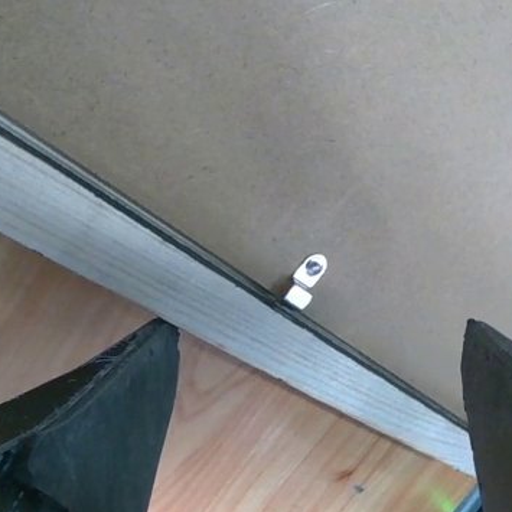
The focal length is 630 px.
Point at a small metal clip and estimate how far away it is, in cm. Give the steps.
Pixel: (306, 274)
Edge pixels: (292, 305), (318, 254)
Size in pixels = √((318 - 292)² + (305 - 254)²) = 57 px
Real size ≈ 1.6 cm
Depth = focal length · real size / size in pixels = 630 · 1.6 / 57 = 17.7 cm
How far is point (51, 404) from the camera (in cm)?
9.1
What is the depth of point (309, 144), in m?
0.156
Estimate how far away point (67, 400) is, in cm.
9.2
